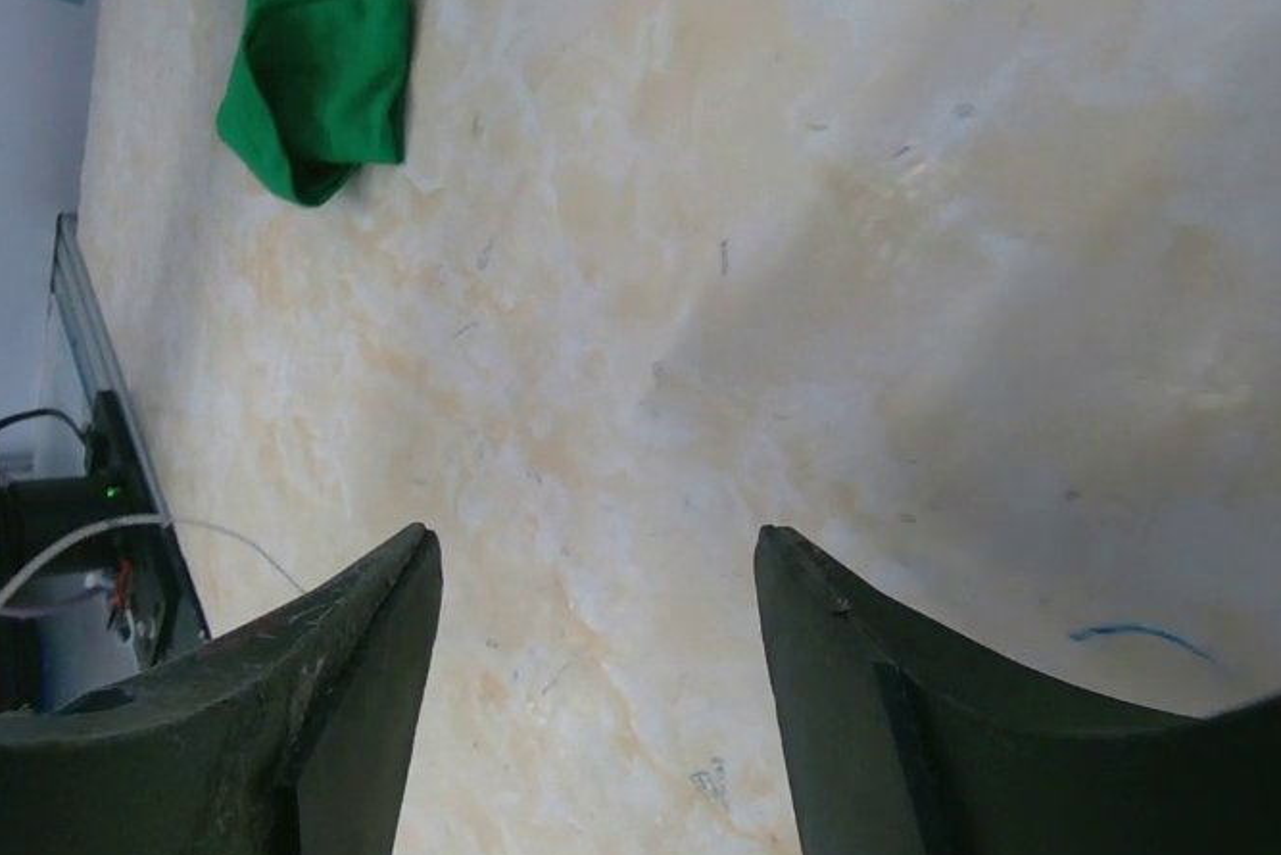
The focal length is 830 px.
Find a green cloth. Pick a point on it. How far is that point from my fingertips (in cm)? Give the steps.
Where the fingertips would meet: at (602, 541), depth ~ 14.9 cm
Green cloth: at (310, 114), depth ~ 28.6 cm
Ahead = object depth - fingertip depth = 28.6 - 14.9 = 13.7 cm
Right of the fingertips ~ -10.5 cm
Down from the fingertips ~ -12.8 cm
Total distance = sqrt(ahead**2 + right**2 + down**2) = sqrt(13.7**2 + (-10.5)**2 + (-12.8)**2) = 21.5 cm
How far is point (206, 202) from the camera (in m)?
0.427
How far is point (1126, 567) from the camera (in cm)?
12.5
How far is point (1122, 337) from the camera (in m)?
0.124
